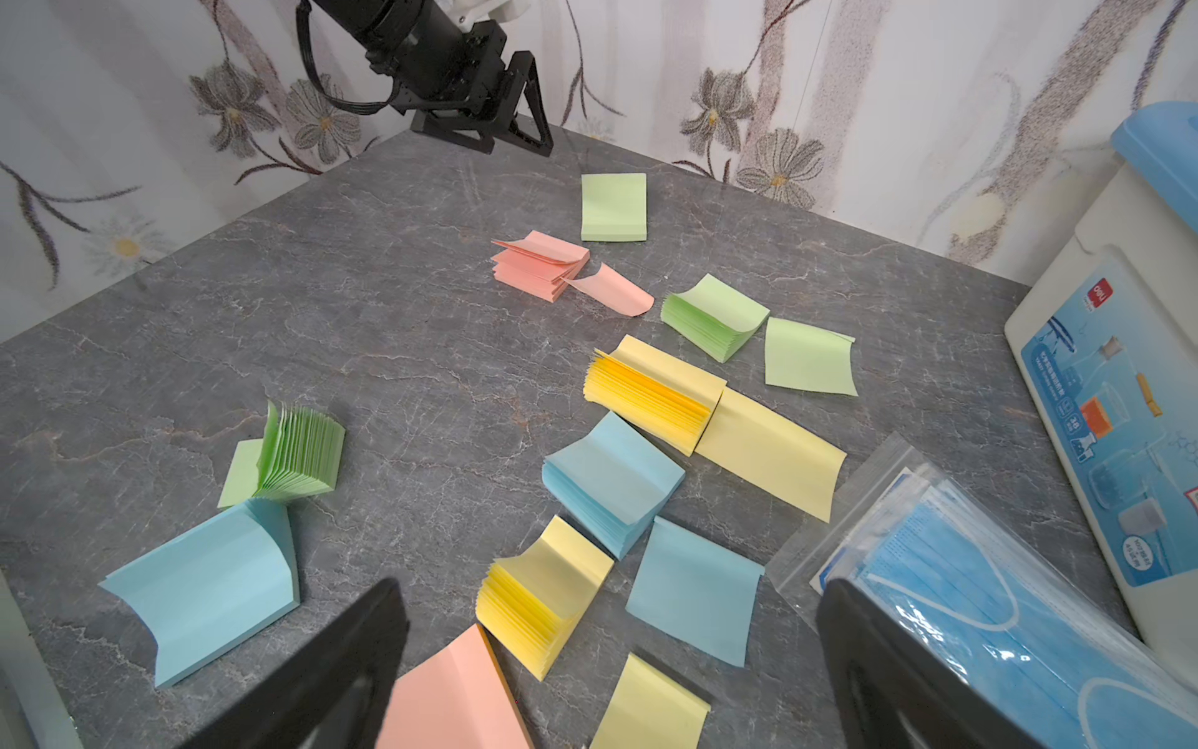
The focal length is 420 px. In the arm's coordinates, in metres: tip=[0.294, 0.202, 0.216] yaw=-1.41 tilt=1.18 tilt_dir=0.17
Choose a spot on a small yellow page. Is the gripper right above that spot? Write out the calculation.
Small yellow page: at (647, 711)
Spot straight below the gripper: (624, 698)
Error right in the picture ≈ 0.014 m
Error up in the picture ≈ -0.005 m
Picture right, in the arm's axes = (cos(yaw), sin(yaw)) = (cos(-1.41), sin(-1.41)) = (0.160, -0.987)
Picture up, in the arm's axes = (-sin(yaw), cos(yaw)) = (0.987, 0.160)
Move = error right × picture right + error up × picture up = 0.014 × (0.160, -0.987) + (-0.005) × (0.987, 0.160) = (-0.003, -0.015) m
New position = tip + move = (0.294, 0.202) + (-0.003, -0.015) = (0.291, 0.187) m
Length of the move = √((-0.003)² + (-0.015)²) = 0.015 m
Lined up (within 0.02 m)? 0.015 < 0.02, so yes
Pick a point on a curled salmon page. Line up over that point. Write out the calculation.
Curled salmon page: at (613, 289)
Spot straight below the gripper: (624, 698)
Error right in the picture ≈ -0.006 m
Error up in the picture ≈ 0.336 m
Picture right, in the arm's axes = (cos(yaw), sin(yaw)) = (cos(-1.41), sin(-1.41)) = (0.160, -0.987)
Picture up, in the arm's axes = (-sin(yaw), cos(yaw)) = (0.987, 0.160)
Move = error right × picture right + error up × picture up = -0.006 × (0.160, -0.987) + 0.336 × (0.987, 0.160) = (0.331, 0.060) m
New position = tip + move = (0.294, 0.202) + (0.331, 0.060) = (0.625, 0.262) m
Length of the move = √(0.331² + 0.060²) = 0.336 m
Lined up already (within 0.02 m)? 0.336 ≥ 0.02, so no
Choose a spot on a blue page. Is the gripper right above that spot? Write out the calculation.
Blue page: at (694, 590)
Spot straight below the gripper: (624, 698)
Error right in the picture ≈ 0.048 m
Error up in the picture ≈ 0.055 m
Picture right, in the arm's axes = (cos(yaw), sin(yaw)) = (cos(-1.41), sin(-1.41)) = (0.160, -0.987)
Picture up, in the arm's axes = (-sin(yaw), cos(yaw)) = (0.987, 0.160)
Move = error right × picture right + error up × picture up = 0.048 × (0.160, -0.987) + 0.055 × (0.987, 0.160) = (0.062, -0.039) m
New position = tip + move = (0.294, 0.202) + (0.062, -0.039) = (0.356, 0.163) m
Length of the move = √(0.062² + (-0.039)²) = 0.073 m
Lined up (within 0.02 m)? 0.073 ≥ 0.02, so no
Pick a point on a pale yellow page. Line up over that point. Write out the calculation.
Pale yellow page: at (772, 450)
Spot straight below the gripper: (624, 698)
Error right in the picture ≈ 0.123 m
Error up in the picture ≈ 0.153 m
Picture right, in the arm's axes = (cos(yaw), sin(yaw)) = (cos(-1.41), sin(-1.41)) = (0.160, -0.987)
Picture up, in the arm's axes = (-sin(yaw), cos(yaw)) = (0.987, 0.160)
Move = error right × picture right + error up × picture up = 0.123 × (0.160, -0.987) + 0.153 × (0.987, 0.160) = (0.171, -0.097) m
New position = tip + move = (0.294, 0.202) + (0.171, -0.097) = (0.465, 0.105) m
Length of the move = √(0.171² + (-0.097)²) = 0.197 m
Lined up already (within 0.02 m)? 0.197 ≥ 0.02, so no
